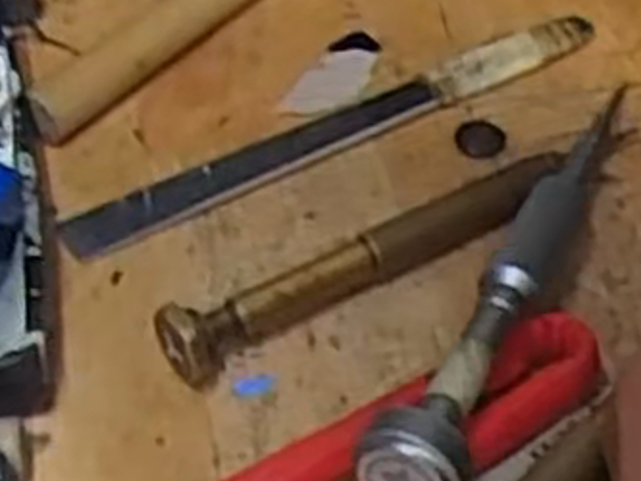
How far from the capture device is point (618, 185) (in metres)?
0.274

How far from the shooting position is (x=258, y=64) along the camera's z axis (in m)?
0.298

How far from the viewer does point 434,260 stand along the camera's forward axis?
0.259m

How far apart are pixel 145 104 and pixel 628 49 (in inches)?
4.31

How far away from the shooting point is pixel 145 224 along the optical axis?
0.265 m

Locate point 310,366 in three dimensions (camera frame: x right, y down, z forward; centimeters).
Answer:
(-0.2, 2.3, 24.3)

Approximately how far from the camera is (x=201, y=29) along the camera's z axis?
0.298m

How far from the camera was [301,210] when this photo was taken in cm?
26.8

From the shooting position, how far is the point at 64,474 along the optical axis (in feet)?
0.740

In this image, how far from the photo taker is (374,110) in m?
0.286

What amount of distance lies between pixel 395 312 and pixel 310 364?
0.066ft

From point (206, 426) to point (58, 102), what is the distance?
80 millimetres

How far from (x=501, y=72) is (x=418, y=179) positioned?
0.036 meters

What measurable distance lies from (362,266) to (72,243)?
0.186 ft

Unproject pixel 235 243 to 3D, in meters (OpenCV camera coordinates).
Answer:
(-0.016, 0.001, 0.262)

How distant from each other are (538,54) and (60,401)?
13.2cm

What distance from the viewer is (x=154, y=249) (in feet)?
0.853

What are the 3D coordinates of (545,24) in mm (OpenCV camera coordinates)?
(51, -49, 303)
